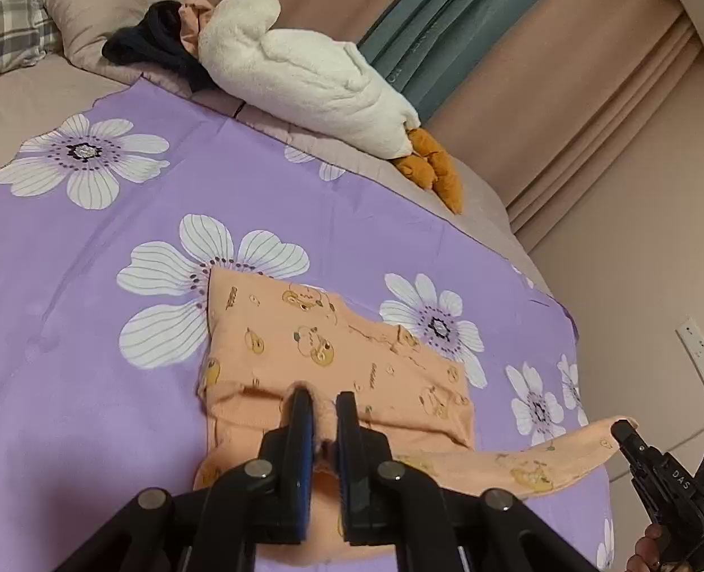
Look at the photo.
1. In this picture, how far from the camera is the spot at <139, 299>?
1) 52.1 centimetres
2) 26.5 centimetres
2)
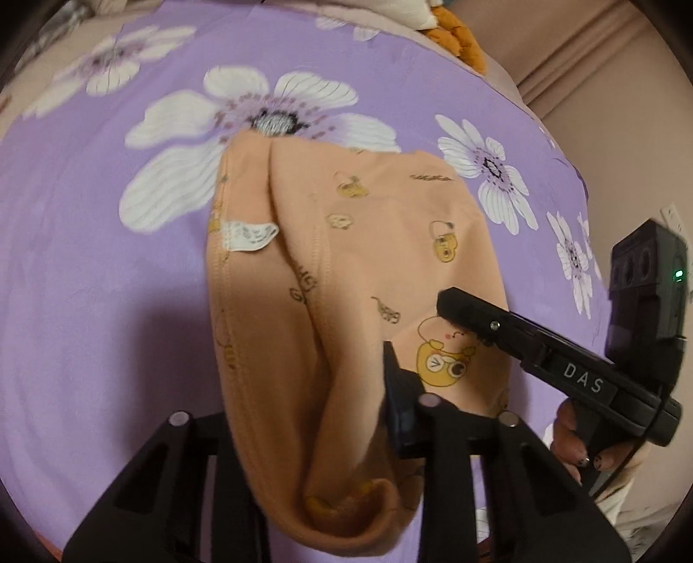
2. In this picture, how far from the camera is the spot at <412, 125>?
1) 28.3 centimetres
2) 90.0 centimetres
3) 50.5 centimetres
1)
